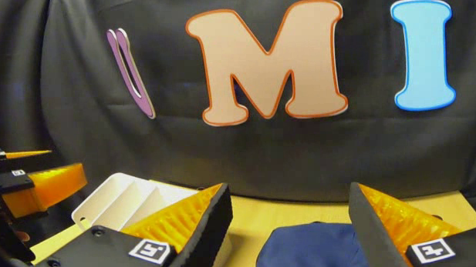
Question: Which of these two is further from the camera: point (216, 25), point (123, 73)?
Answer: Point (123, 73) lies farther out.

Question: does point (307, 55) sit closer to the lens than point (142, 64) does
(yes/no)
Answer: Yes

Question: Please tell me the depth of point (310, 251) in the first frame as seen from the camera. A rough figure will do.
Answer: Around 441 mm.

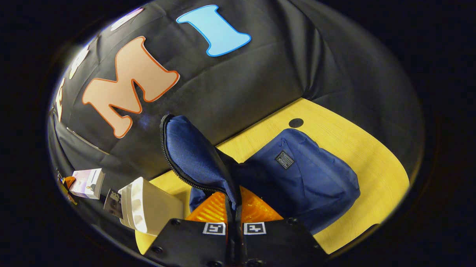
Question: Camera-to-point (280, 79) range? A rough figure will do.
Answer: Estimated at 376 mm.

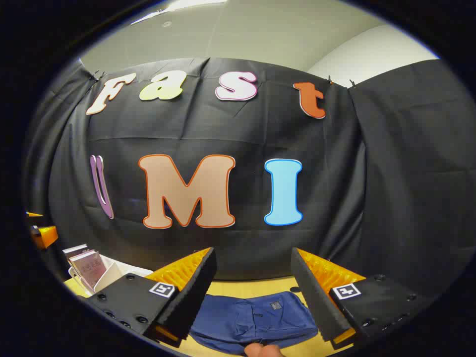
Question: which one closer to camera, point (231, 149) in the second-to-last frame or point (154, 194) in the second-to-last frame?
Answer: Point (154, 194) in the second-to-last frame, I think.

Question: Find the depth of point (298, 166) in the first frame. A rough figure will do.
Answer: I'd say 615 mm.

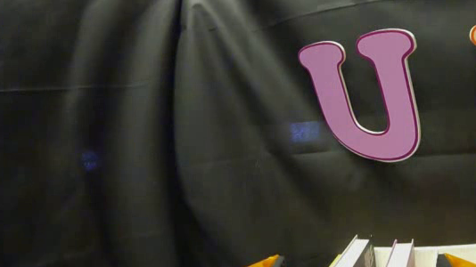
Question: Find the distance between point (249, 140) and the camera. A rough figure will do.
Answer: 712 mm, roughly.

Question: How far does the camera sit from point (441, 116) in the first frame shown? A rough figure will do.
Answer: Depth: 415 mm.

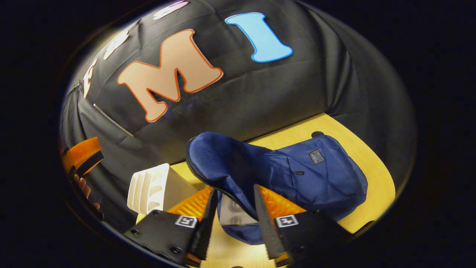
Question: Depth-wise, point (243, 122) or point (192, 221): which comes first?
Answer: Point (192, 221), I think.

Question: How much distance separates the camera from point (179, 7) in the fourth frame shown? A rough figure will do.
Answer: Close to 746 mm.

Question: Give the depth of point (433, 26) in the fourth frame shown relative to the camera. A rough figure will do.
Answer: Roughly 422 mm from the viewpoint.

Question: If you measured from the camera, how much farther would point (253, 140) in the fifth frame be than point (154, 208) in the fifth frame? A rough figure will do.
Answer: I'd say 291 mm.

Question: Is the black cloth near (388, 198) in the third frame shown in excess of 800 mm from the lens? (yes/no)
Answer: No

